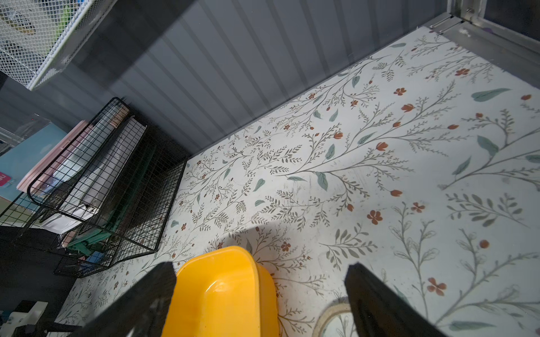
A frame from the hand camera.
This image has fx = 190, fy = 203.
the box located at (222, 294) distance (gripper tips):
25 cm.
